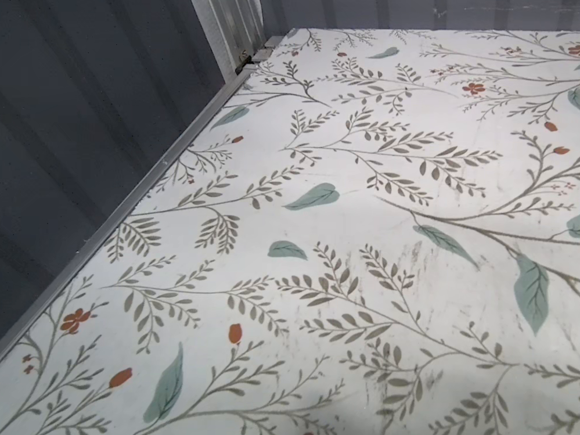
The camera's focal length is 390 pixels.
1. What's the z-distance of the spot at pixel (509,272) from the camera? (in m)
0.161 metres, roughly.
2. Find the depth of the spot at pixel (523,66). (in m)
Somewhere near 0.272 metres.
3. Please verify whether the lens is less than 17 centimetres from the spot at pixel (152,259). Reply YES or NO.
NO
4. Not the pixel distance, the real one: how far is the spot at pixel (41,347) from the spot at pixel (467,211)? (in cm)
Approximately 21.7 centimetres.
